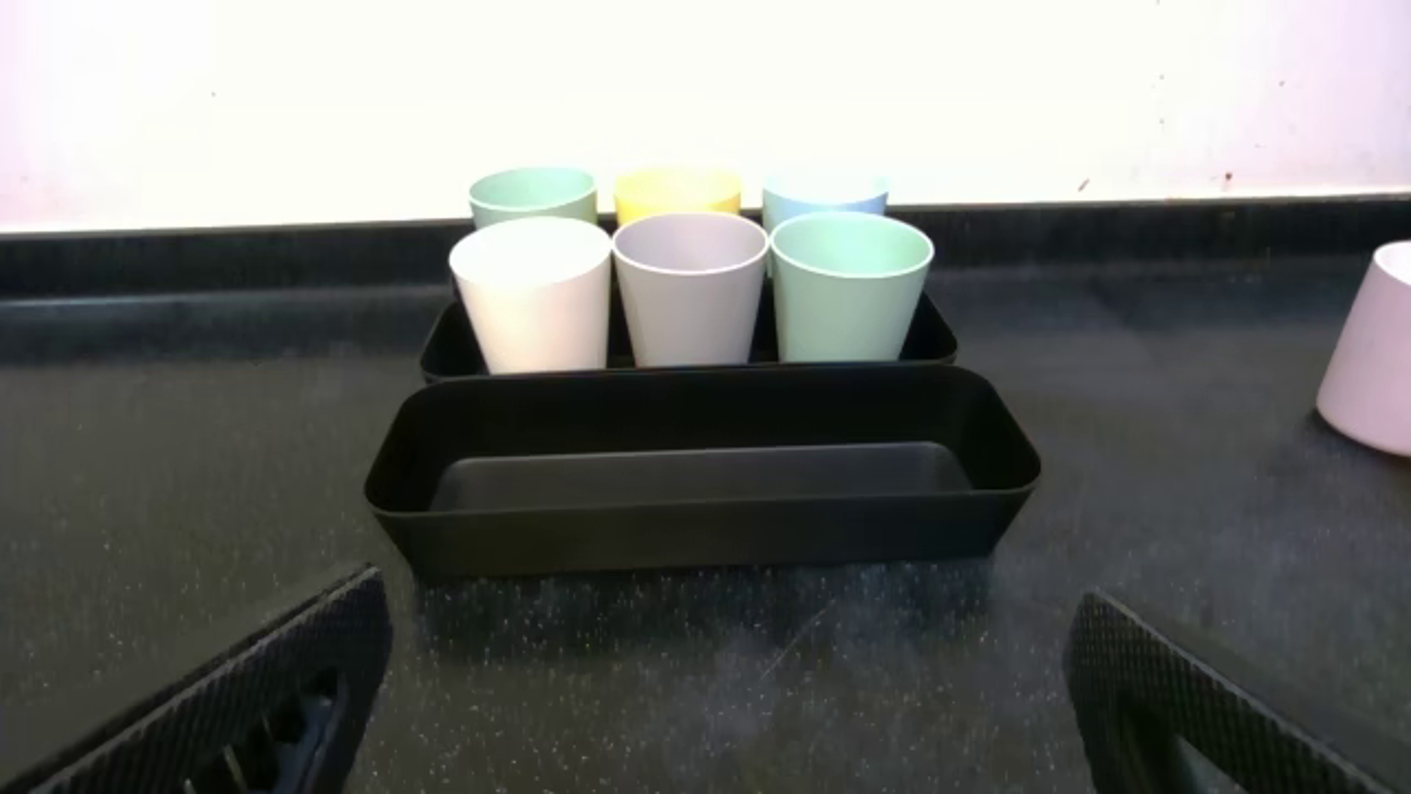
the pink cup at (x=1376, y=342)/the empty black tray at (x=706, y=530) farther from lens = The pink cup
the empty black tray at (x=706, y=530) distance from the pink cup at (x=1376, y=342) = 333 millimeters
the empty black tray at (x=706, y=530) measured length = 266 millimeters
